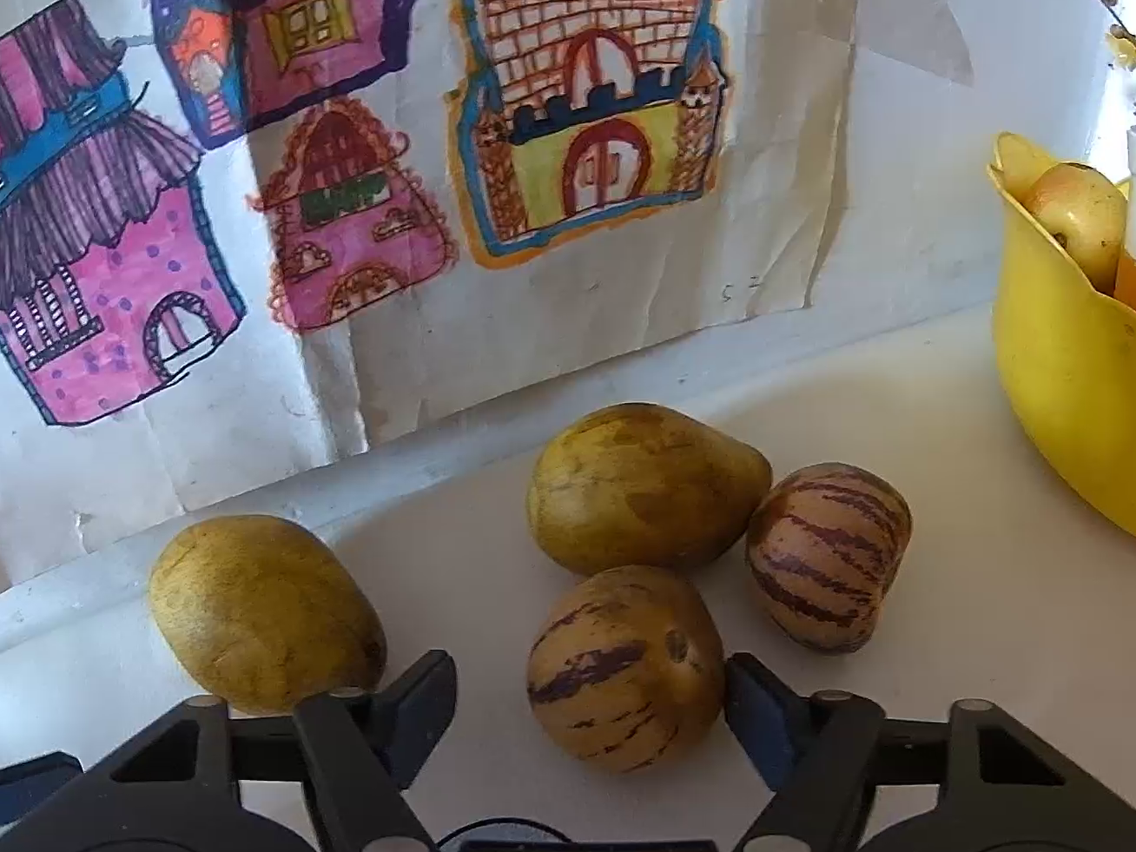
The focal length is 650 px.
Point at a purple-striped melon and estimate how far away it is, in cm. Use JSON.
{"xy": [624, 670], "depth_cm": 13.4}
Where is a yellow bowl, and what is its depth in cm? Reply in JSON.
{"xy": [1102, 433], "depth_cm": 17.1}
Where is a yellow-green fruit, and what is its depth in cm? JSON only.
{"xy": [642, 487], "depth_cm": 16.1}
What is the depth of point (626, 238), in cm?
18.1
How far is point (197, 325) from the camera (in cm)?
14.0
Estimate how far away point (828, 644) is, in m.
0.159
